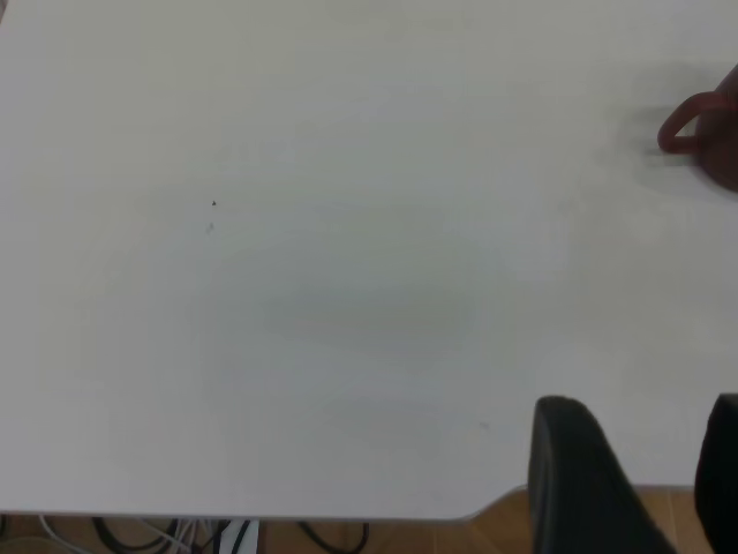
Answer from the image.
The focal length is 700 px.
**Question:** Please compute the straight-line distance between the surface at (236, 349) and the cup at pixel (699, 130). Answer in a sentence.
**Answer:** The real-world distance between the surface at (236, 349) and the cup at pixel (699, 130) is approximately 38.6 centimetres.

**Question:** How far from the surface at (371, 222) is the surface at (38, 83)? Answer in a sentence.
**Answer:** The surface at (38, 83) and the surface at (371, 222) are 33.1 centimetres apart.

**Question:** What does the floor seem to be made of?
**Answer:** The floor seems to be made of wood.

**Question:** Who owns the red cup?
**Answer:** Can't tell from the photo.

**Question:** What's the distance to the surface at (371, 222) from the camera position? Answer in a sentence.
**Answer:** The distance between the lens and the surface at (371, 222) is 55.4 centimetres.

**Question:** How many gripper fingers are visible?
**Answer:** There are two gripper fingers visible.

**Question:** Which object, the cup at pixel (699, 130) or the surface at (38, 83), has more distance to the camera? Answer in a sentence.
**Answer:** Between the cup at pixel (699, 130) and the surface at (38, 83), the object deeper in the scene is the surface at (38, 83).

